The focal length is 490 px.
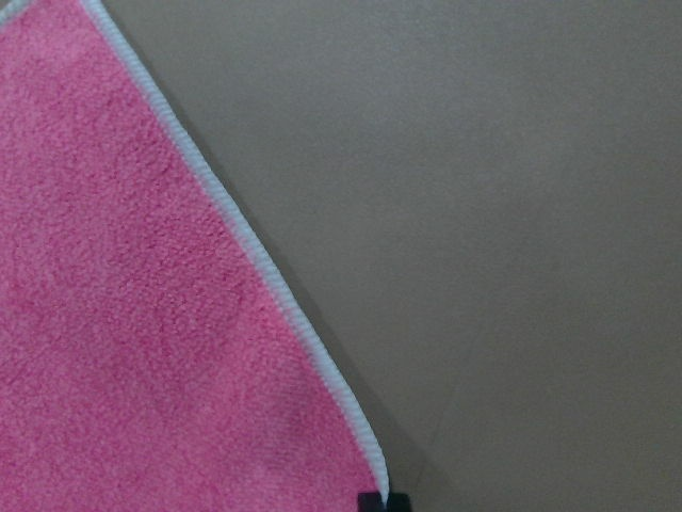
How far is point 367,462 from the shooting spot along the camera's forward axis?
16.0 cm

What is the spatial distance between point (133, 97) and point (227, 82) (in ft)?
0.117

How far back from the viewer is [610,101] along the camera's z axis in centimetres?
15.2

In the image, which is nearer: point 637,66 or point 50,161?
point 637,66

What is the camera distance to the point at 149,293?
0.175 meters

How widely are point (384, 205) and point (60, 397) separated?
0.137 m

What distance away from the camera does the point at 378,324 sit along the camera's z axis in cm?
16.3

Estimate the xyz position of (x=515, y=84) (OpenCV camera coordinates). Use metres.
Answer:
(0.056, -0.054, 0.157)

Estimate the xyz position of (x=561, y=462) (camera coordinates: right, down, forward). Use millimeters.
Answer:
(68, 65, 153)

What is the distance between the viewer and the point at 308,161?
0.169 m

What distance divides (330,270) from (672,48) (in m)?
0.127

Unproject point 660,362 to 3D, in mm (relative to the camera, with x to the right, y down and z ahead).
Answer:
(97, 33, 148)

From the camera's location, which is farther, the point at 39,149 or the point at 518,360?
the point at 39,149

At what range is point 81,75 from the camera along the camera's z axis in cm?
18.3

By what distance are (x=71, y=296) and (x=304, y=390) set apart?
0.305 feet

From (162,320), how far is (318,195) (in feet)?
0.232

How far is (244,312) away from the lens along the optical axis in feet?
0.556

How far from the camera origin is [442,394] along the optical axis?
0.522 feet

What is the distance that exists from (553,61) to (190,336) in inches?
5.94

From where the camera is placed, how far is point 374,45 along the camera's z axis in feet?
0.543

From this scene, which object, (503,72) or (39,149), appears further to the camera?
(39,149)
